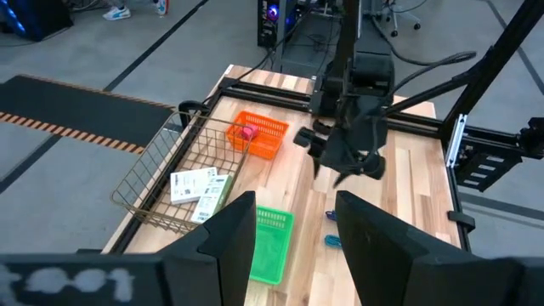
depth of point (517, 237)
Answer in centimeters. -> approximately 158.5 cm
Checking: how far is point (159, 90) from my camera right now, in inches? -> approximately 88.6 in
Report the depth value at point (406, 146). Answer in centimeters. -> approximately 83.8 cm
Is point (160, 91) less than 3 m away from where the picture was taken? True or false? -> true
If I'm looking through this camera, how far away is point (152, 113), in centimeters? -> approximately 205.7 cm
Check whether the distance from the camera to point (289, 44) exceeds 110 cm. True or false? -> true
